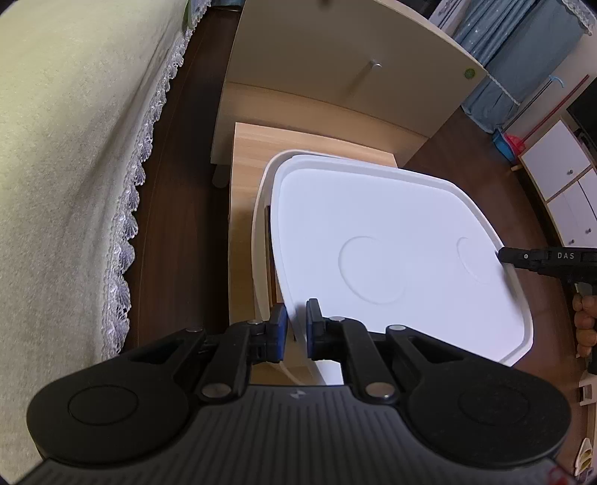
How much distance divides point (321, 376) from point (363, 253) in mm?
104

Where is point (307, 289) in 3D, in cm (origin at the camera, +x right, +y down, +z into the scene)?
(0.5, 2.9, 17.6)

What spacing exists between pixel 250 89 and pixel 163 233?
12.38 inches

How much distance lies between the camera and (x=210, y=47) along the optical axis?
2.922 feet

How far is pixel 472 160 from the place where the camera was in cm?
127.0

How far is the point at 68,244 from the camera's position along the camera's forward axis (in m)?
0.178

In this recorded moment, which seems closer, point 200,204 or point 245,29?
point 245,29

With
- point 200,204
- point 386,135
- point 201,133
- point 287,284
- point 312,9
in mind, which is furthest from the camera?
point 201,133

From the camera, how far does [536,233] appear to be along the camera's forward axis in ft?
4.088

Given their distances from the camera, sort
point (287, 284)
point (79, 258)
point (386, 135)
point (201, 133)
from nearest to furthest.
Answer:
point (287, 284) → point (79, 258) → point (386, 135) → point (201, 133)

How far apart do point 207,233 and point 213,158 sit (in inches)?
5.82

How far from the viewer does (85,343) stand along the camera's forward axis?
7.75 inches

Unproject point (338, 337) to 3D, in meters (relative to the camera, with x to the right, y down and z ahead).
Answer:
(0.015, 0.035, 0.100)

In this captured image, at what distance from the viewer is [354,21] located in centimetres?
27.5

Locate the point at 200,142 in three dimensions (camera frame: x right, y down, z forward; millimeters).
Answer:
(-247, -253, 640)

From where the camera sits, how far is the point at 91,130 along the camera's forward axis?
184mm

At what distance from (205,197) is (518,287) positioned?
58.0 cm

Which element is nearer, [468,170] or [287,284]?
[287,284]

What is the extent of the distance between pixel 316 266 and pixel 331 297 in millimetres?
24

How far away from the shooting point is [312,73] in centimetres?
35.3

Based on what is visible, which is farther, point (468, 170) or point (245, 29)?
point (468, 170)

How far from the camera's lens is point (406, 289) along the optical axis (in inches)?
8.12

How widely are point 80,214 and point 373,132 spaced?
0.463 meters
